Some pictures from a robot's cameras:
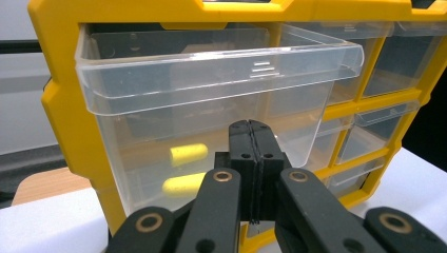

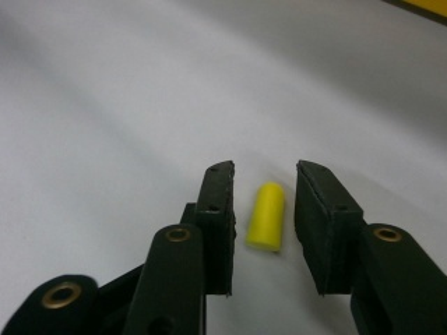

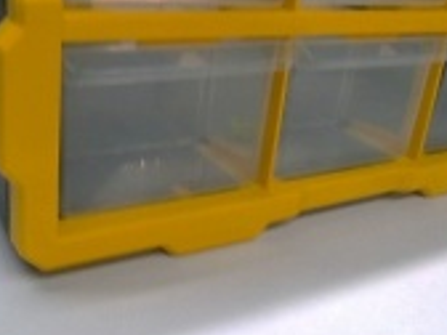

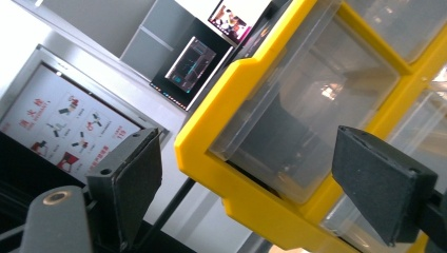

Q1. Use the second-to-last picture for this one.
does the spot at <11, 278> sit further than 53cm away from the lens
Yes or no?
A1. No

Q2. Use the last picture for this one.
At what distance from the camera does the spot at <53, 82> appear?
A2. About 113.0cm from the camera.

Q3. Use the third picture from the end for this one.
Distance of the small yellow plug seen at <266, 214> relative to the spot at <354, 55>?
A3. My estimate is 9.0cm.

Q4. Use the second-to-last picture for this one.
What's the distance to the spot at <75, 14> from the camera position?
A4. That's 21.7cm.

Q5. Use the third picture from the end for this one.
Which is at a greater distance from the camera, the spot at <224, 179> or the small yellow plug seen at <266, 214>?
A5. The small yellow plug seen at <266, 214> is further away.

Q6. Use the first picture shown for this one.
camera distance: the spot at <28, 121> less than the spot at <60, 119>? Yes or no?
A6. No

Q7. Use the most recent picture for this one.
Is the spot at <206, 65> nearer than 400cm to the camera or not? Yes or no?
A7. Yes

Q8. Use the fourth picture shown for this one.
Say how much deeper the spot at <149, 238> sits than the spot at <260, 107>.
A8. Looks like 100.7cm.

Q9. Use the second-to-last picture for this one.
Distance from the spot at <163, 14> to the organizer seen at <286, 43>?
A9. Around 6.9cm, point to point.

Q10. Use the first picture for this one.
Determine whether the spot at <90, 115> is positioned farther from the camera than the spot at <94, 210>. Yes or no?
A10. No

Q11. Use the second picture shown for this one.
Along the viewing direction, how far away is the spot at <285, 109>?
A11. 13.5cm.

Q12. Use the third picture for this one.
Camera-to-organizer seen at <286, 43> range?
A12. Approximately 28.2cm.

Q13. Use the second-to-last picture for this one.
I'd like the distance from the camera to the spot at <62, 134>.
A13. It's 24.2cm away.

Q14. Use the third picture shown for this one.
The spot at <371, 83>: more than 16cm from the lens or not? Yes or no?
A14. Yes

